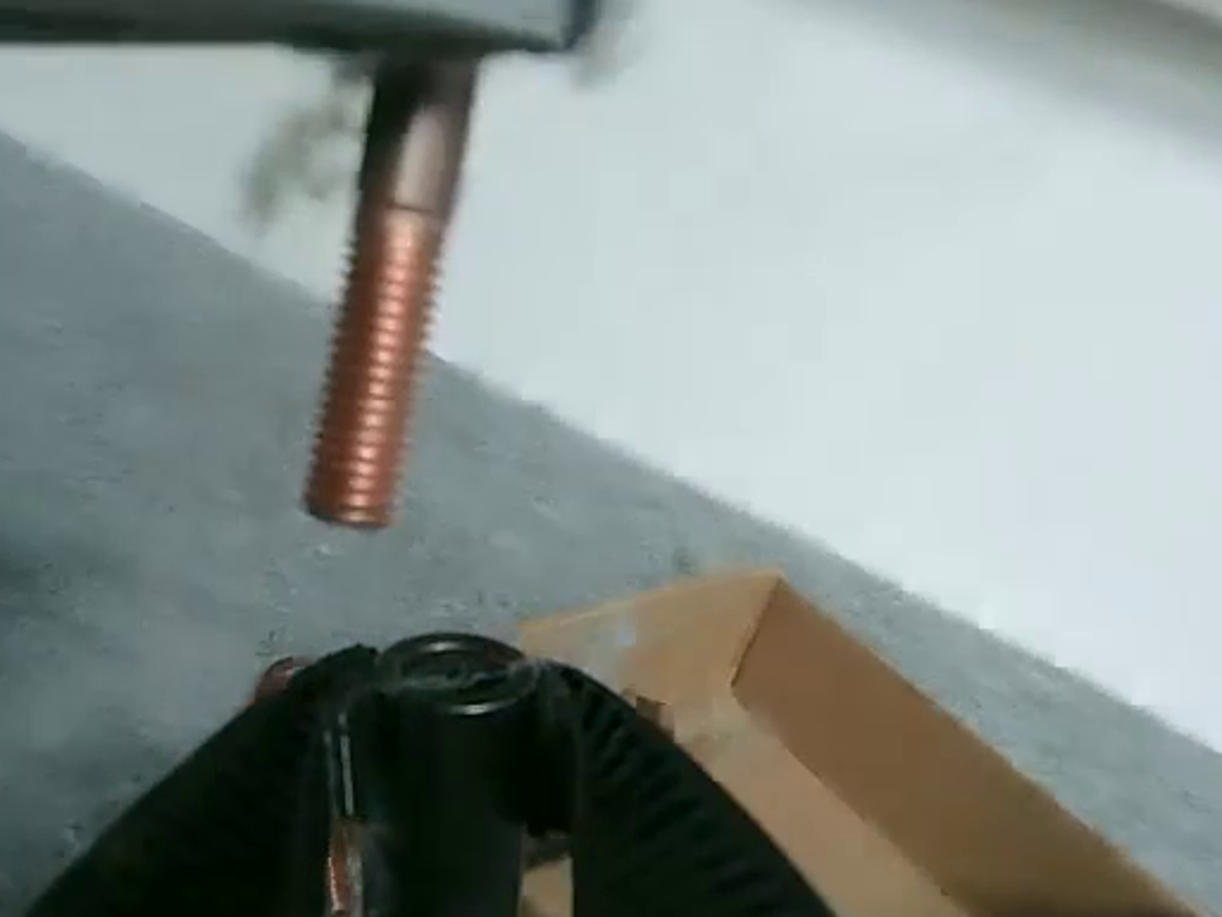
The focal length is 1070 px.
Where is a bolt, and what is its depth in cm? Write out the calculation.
Position in the image: (377, 308)
Edges: (350, 524), (428, 68)
Span in pixels = sqrt((428 - 350)**2 + (524 - 68)**2) = 463 px
Actual span ~ 4.6 cm
Depth = focal length * actual span / span in pixels = 1070 * 4.6 / 463 = 10.6 cm
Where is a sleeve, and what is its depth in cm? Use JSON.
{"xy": [437, 822], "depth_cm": 11.4}
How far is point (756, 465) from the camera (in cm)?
50.7
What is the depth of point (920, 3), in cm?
42.7
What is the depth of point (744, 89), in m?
0.458
